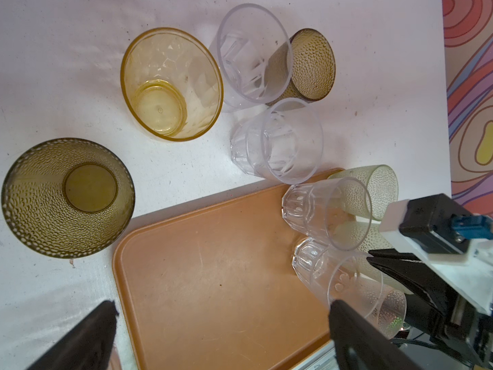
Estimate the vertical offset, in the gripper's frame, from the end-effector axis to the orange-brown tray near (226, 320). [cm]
20.7 centimeters down.
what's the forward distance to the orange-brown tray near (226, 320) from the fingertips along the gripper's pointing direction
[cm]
14.1 centimeters forward.
